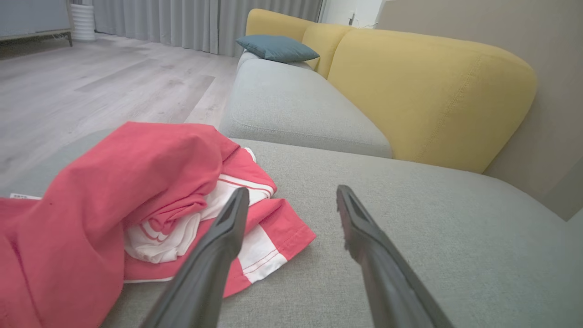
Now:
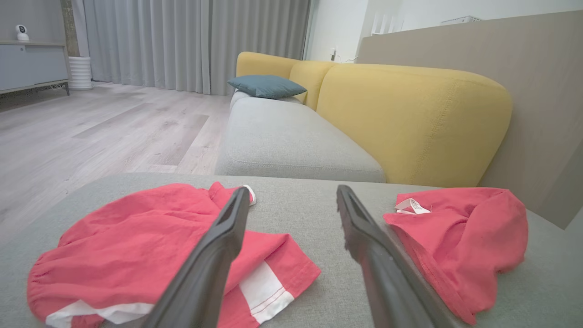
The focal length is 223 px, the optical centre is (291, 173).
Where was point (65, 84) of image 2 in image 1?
[68, 34]
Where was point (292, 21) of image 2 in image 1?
out of view
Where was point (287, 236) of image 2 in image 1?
[283, 200]
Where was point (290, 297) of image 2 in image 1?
[283, 259]
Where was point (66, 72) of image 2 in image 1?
[68, 21]
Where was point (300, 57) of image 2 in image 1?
[316, 19]
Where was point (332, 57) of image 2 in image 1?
[350, 21]
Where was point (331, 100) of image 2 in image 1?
[344, 68]
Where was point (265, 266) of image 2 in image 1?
[259, 229]
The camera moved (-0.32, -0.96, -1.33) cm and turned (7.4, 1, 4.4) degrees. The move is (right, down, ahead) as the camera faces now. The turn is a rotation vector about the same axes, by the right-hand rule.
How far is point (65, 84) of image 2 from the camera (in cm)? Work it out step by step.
In image 1: (68, 34)
Lens distortion: too large to triangulate
Depth ~ 219.5 cm
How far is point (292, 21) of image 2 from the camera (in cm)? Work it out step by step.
In image 1: out of view, so can't triangulate
Depth ~ 326.3 cm
